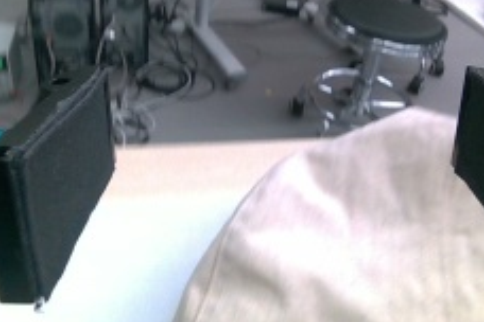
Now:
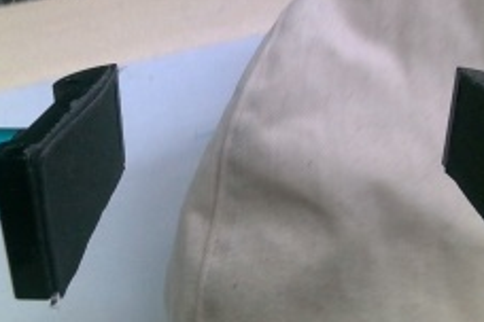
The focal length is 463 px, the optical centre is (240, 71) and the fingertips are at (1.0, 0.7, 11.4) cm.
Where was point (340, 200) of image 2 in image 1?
[291, 285]
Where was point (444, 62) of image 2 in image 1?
[377, 214]
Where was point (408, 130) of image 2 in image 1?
[346, 253]
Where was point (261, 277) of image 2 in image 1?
out of view
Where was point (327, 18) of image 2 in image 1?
[300, 174]
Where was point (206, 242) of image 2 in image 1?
[200, 306]
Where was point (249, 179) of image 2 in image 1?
[235, 264]
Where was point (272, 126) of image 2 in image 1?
[254, 232]
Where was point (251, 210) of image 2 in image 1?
[232, 287]
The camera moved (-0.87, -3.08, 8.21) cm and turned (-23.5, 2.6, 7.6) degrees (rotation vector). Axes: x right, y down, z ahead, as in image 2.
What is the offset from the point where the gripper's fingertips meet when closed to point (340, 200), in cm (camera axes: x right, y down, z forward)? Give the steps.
In image 1: (291, 285)
Lens distortion: small
Without the rotation = (291, 285) rotated by (23.5, -2.6, -7.6) degrees = (279, 75)
Disparity in y = 75 - 200 = -125 px
Pixels from centre = 75 - 71 = 4 px
Depth = (focal length * move down - pixels from centre * move ahead) / disparity = (463 * (-3.08) - 4 * 8.21) / (-125) = (-1426.04 - 32.84) / (-125) = -1458.88 / (-125) = 11.7 cm
Right of the camera = (x - centre x) * depth / focal length = (340 - 240) * 11.7 / 463 = 2.5 cm
Down from the camera = (y - centre y) * depth / focal length = (200 - 71) * 11.7 / 463 = 3.3 cm
From the fingertips = (right, down, depth) - fingertips = (2.5, 3.3, 11.7) - (1.0, 0.7, 11.4) = (1.5, 2.6, 0.3) cm
Between the fingers? no
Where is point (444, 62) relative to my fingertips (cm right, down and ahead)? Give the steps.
In image 1: (377, 214)
Lens distortion: small
Without the rotation = (377, 214) rotated by (23.5, -2.6, -7.6) degrees = (355, 2)
Disparity in x = 355 - 444 = -89 px
Pixels from centre = 355 - 240 = 115 px
Depth = (focal length * move right - pixels from centre * move ahead) / disparity = (463 * (-0.87) - 115 * 8.21) / (-89) = (-402.81 - 944.15) / (-89) = -1346.96 / (-89) = 15.1 cm
Right of the camera = (x - centre x) * depth / focal length = (444 - 240) * 15.1 / 463 = 6.7 cm
Down from the camera = (y - centre y) * depth / focal length = (62 - 71) * 15.1 / 463 = -0.3 cm
From the fingertips = (right, down, depth) - fingertips = (6.7, -0.3, 15.1) - (1.0, 0.7, 11.4) = (5.7, -1.0, 3.7) cm
Between the fingers? no
